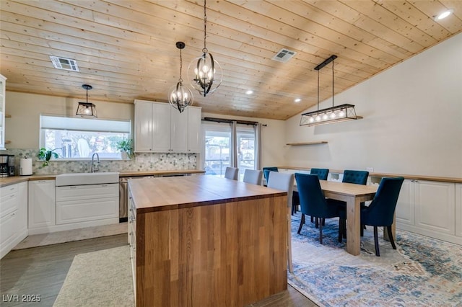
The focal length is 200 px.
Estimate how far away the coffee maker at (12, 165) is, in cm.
345.9
